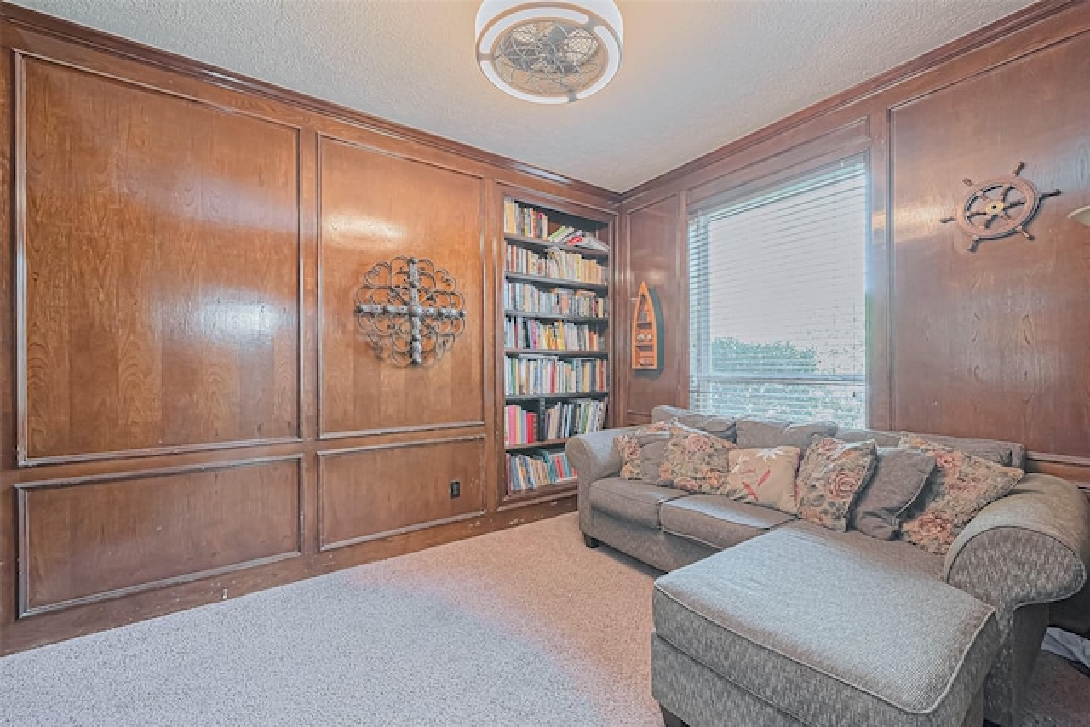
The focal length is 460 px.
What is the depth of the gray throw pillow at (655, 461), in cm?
275.0
